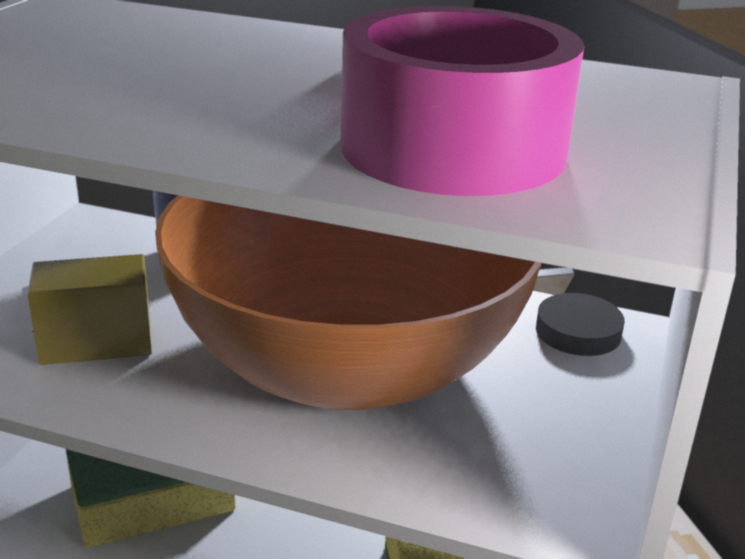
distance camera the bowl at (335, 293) 57.4 centimetres.
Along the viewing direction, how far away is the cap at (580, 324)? 54.8 centimetres.
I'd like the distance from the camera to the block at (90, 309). 50.4 centimetres.
